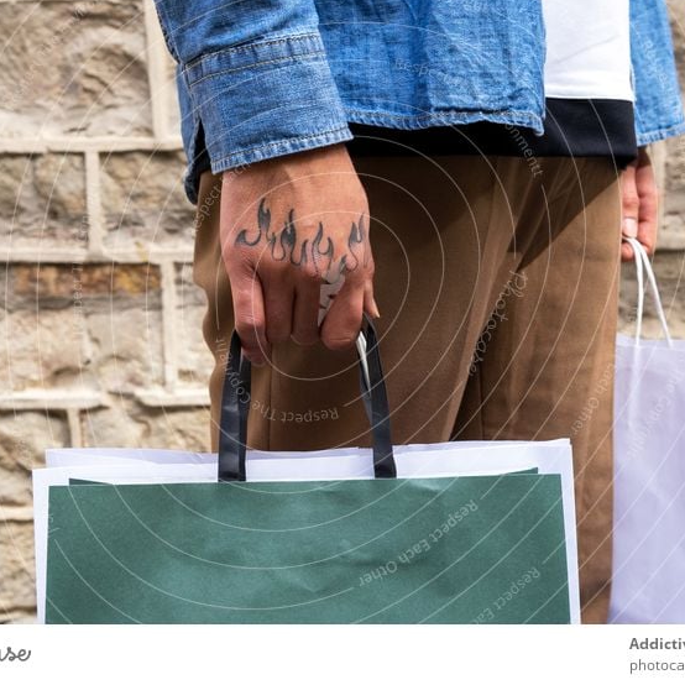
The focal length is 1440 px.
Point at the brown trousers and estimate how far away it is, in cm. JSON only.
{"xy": [465, 323], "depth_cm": 96.8}
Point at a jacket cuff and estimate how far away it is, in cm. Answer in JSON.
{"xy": [266, 100], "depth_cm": 86.5}
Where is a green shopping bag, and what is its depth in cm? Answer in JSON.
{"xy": [309, 539], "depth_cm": 89.7}
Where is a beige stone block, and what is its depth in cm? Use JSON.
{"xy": [71, 327], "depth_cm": 154.2}
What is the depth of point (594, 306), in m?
1.099
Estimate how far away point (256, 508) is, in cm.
89.4
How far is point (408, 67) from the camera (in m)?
0.904
